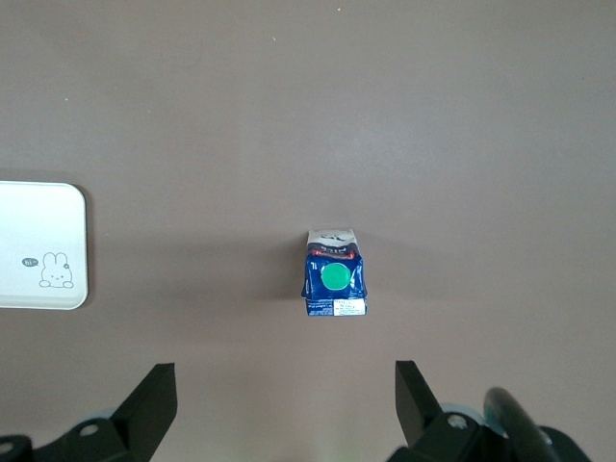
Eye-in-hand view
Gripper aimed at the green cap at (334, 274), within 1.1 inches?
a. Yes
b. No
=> b. No
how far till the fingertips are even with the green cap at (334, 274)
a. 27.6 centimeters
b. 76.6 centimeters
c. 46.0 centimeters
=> a. 27.6 centimeters
